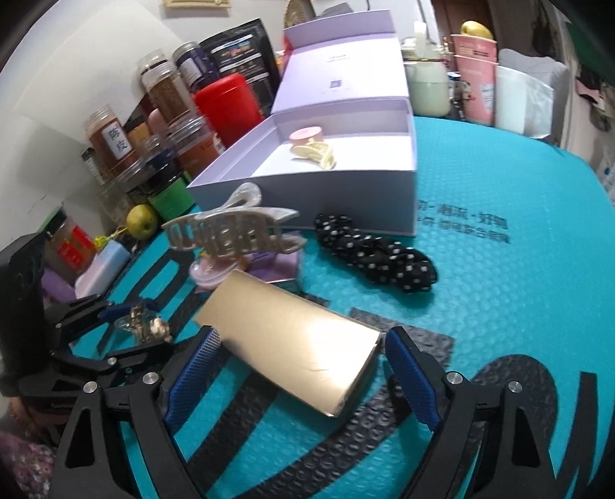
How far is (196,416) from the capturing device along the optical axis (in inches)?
4.59

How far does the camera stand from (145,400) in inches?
2.07

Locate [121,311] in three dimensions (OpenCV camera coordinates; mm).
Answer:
(-169, 54, 161)

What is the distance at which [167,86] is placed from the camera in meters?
0.25

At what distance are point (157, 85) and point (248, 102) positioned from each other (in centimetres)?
15.6

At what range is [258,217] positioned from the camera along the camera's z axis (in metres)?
0.14

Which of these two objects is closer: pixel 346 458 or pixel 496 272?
pixel 346 458

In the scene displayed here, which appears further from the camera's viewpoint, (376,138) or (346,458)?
(376,138)

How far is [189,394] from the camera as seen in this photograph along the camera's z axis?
0.07 m

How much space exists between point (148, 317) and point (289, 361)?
136mm

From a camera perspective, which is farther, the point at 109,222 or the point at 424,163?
the point at 109,222

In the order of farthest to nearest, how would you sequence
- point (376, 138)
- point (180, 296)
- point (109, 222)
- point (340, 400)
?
point (109, 222) → point (376, 138) → point (180, 296) → point (340, 400)

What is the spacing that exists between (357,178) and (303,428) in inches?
6.30

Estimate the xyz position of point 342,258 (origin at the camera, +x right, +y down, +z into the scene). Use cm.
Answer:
(2.4, 0.6, 16.6)

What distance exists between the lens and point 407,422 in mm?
90

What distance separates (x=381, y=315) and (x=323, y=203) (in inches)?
3.71

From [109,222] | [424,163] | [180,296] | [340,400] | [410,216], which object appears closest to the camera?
[340,400]

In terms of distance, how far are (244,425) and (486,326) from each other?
0.16 meters

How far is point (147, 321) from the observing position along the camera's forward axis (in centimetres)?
15.1

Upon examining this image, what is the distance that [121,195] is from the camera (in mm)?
318

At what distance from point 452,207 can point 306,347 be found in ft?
0.57

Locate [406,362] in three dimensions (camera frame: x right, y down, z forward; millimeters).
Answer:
(41, 45, 83)

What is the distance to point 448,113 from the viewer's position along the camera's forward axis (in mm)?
361
